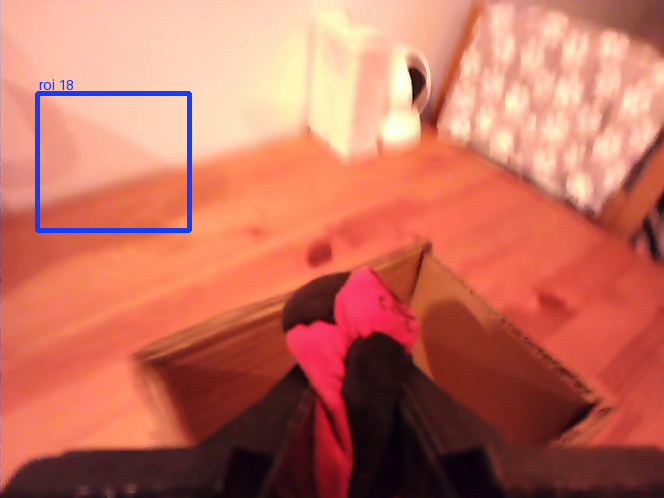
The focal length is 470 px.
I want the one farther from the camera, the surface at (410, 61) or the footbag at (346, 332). The surface at (410, 61)
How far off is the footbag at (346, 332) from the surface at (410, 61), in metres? Around 0.573 m
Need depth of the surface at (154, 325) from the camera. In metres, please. Around 0.400 m
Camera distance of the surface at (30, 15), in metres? Around 0.402 m
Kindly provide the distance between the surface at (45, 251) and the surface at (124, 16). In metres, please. Around 0.235 m
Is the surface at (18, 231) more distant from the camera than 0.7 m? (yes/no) No
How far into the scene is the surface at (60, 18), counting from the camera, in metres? Around 0.416 m
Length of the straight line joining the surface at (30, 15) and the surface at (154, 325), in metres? Around 0.286 m
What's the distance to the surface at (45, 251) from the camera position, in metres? Around 0.455 m
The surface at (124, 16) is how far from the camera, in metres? Around 0.445 m
